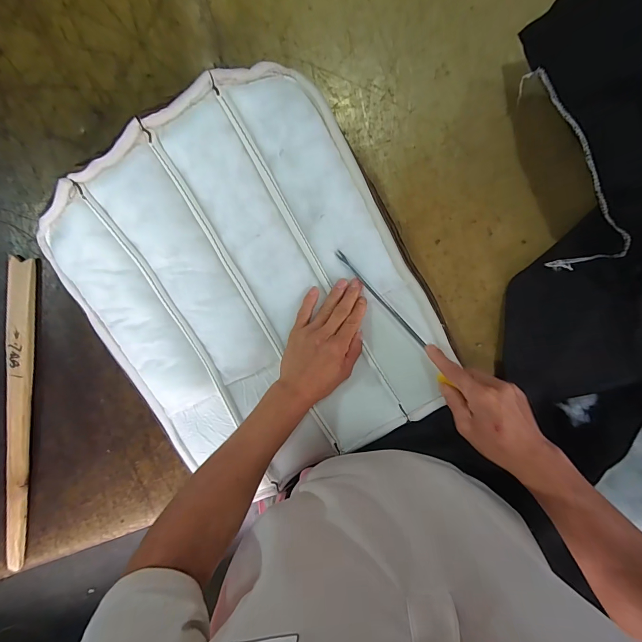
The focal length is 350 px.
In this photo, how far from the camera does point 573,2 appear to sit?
1.189 ft

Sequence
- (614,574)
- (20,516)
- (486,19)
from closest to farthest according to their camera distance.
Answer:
(614,574), (486,19), (20,516)

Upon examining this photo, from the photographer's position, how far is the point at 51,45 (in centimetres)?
44.5

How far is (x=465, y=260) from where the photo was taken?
0.47 m

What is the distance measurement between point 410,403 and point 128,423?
415 mm

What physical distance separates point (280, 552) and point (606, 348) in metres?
0.48

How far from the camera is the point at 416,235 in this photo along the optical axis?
18.29 inches

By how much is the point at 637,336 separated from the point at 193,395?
0.60 metres

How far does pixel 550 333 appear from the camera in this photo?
462 millimetres

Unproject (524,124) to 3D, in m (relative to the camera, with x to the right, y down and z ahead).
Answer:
(0.255, -0.245, 0.449)

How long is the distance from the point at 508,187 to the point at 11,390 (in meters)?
0.74

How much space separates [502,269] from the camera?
468 mm

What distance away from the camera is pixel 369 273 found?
0.45m

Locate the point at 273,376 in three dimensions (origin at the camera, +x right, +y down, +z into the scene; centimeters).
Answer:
(-6.6, 7.8, 47.3)

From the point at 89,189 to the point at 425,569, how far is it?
49.4 centimetres

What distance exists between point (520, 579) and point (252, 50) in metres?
0.59

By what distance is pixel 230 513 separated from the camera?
34.8cm

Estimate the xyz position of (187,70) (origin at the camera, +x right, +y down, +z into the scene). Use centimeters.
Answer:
(-17.0, -31.5, 44.7)

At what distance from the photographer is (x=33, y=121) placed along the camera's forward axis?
453 mm

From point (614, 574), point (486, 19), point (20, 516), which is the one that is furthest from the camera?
point (20, 516)

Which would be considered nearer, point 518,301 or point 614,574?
point 614,574

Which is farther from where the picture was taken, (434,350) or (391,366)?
(391,366)

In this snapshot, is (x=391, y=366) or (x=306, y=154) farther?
(x=391, y=366)
